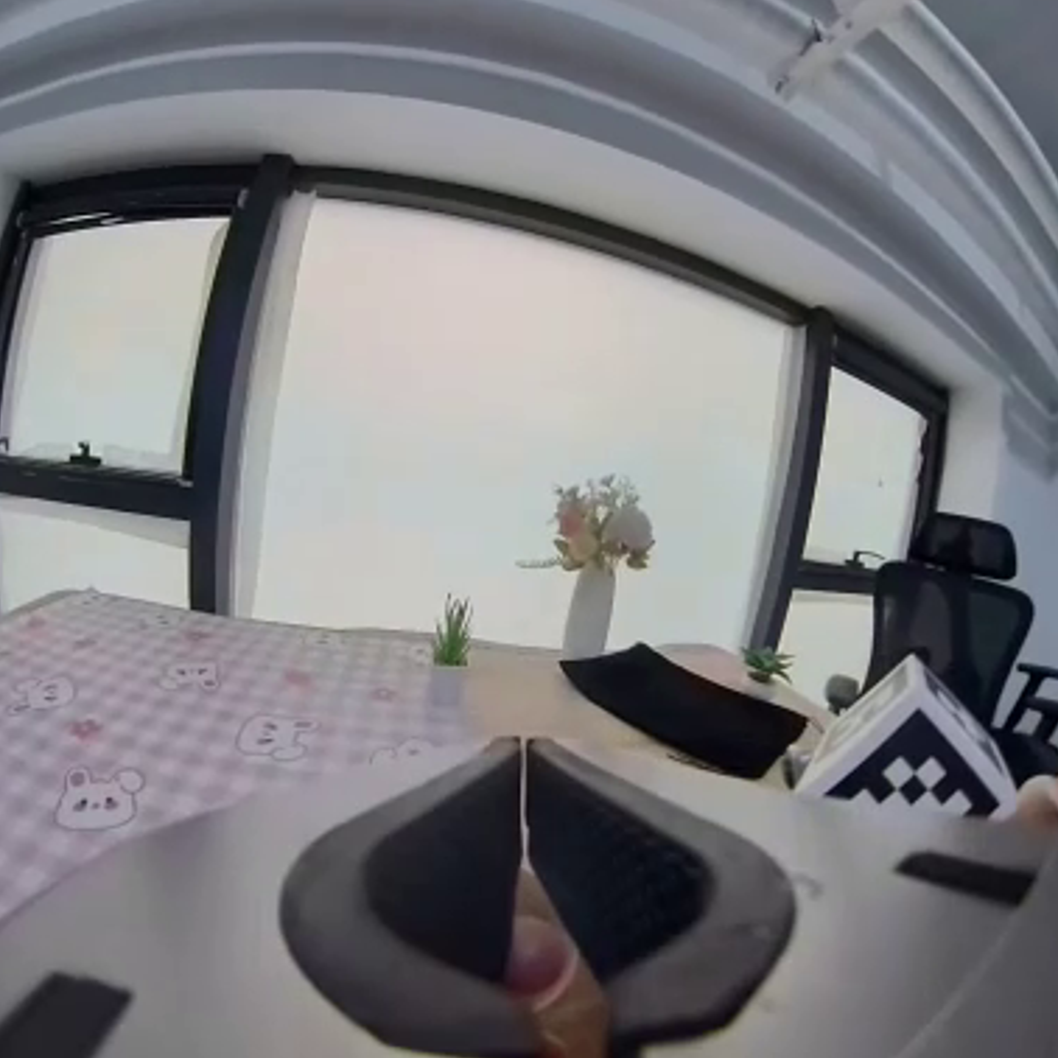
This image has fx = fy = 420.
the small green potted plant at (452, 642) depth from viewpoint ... 22.3 in.
